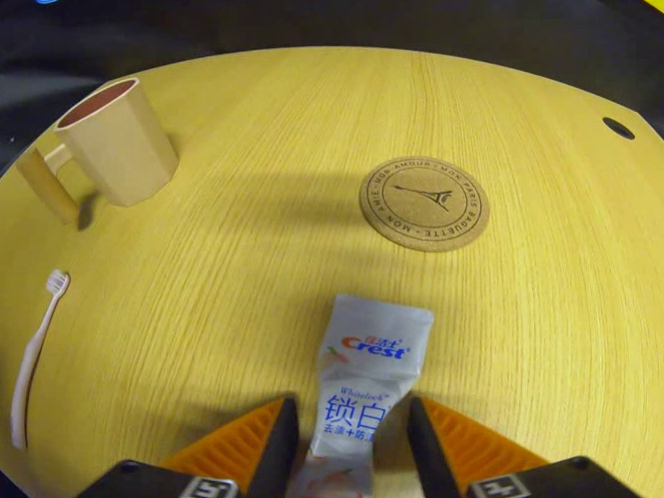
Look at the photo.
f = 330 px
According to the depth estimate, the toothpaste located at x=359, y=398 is 124 millimeters from the camera.
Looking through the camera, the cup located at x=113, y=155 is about 187 millimeters away.
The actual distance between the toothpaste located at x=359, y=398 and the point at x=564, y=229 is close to 209 millimeters.
